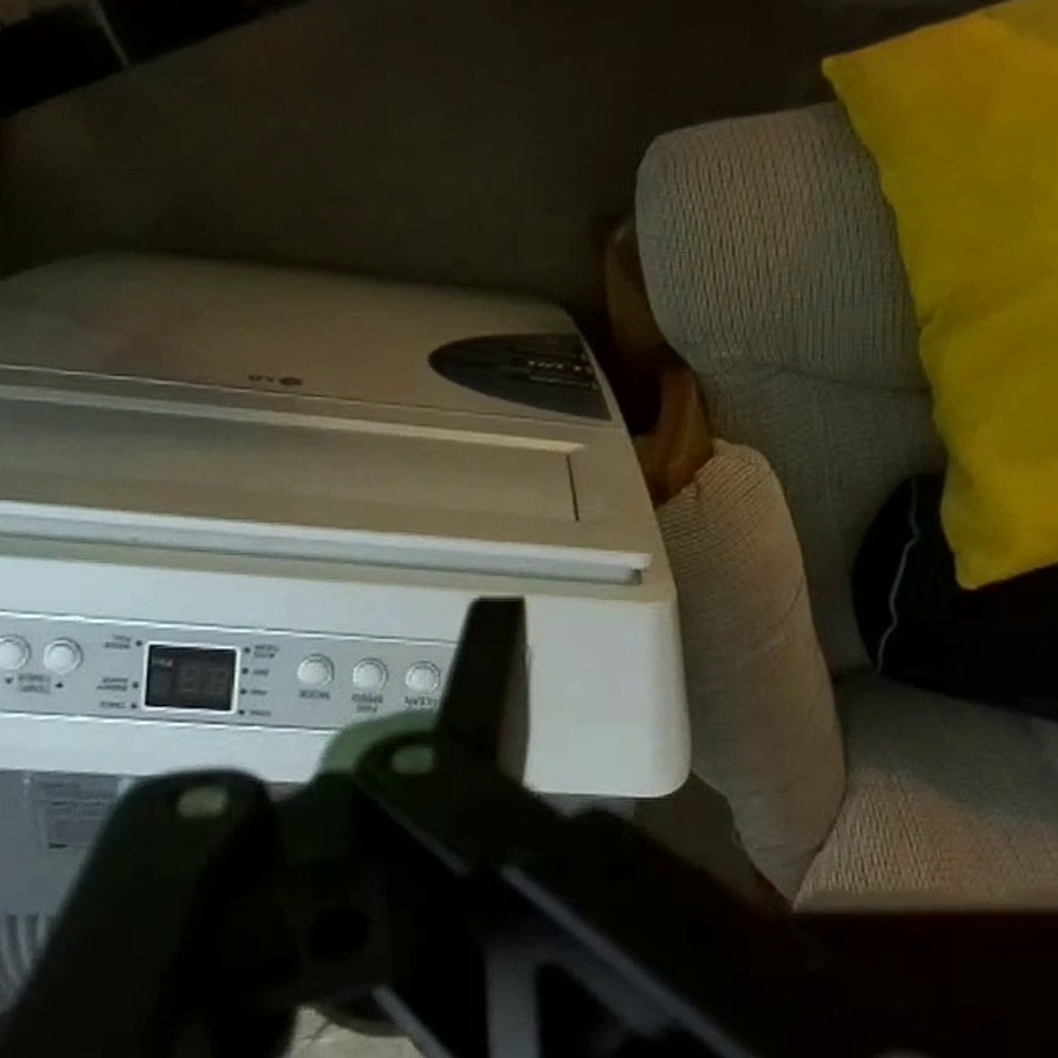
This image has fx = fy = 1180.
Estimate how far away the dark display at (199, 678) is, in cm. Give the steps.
True size ≈ 4.0 cm
Opposite edges: (147, 675), (234, 680)
Size in pixels = √((234 - 147)² + (680 - 675)²) = 87 px
Distance = focal length × true size / size in pixels = 1180 × 4.0 / 87 = 54.3 cm
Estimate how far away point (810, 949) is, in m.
0.081
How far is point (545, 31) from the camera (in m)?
1.231
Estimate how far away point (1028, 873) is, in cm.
86.9
